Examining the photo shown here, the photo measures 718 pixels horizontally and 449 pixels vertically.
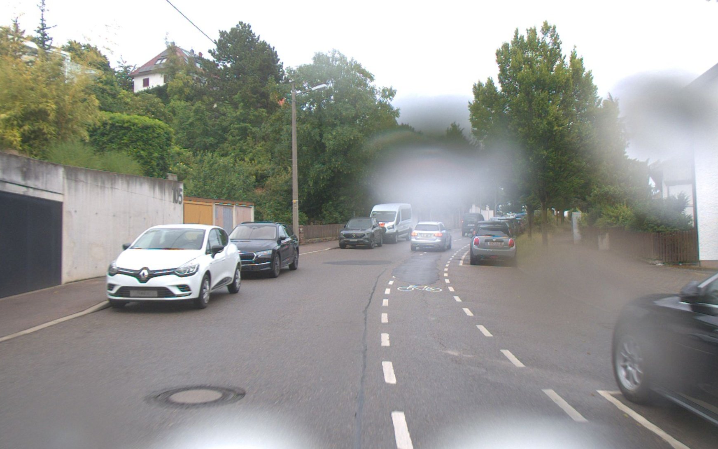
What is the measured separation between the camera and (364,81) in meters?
49.4

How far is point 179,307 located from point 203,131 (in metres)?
50.7

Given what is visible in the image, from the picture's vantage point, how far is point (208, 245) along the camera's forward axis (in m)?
12.8

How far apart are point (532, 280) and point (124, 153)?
1405 centimetres

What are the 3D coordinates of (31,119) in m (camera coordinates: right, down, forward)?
(-8.93, -2.74, 18.28)

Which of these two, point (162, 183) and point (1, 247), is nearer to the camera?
point (1, 247)

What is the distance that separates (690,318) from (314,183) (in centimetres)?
4204

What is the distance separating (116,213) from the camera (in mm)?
18311

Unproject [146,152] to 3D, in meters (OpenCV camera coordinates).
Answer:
(-7.21, -2.32, 22.63)

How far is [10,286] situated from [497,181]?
23835 mm

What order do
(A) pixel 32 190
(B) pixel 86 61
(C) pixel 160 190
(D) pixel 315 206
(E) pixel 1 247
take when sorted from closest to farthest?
1. (E) pixel 1 247
2. (A) pixel 32 190
3. (B) pixel 86 61
4. (C) pixel 160 190
5. (D) pixel 315 206

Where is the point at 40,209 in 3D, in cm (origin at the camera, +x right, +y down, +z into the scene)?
(-685, -32, 1443)

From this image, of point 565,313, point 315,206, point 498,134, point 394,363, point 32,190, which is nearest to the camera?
point 394,363

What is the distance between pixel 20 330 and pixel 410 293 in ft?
27.6

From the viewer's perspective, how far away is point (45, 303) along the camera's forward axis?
12811 millimetres

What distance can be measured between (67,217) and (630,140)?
48.2m

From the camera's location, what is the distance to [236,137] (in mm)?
58645

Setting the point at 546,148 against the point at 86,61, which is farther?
the point at 546,148

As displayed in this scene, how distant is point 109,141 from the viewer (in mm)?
23069

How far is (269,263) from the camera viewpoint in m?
18.2

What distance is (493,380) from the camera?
6.93 metres

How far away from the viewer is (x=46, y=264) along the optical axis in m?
14.8

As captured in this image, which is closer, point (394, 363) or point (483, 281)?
point (394, 363)
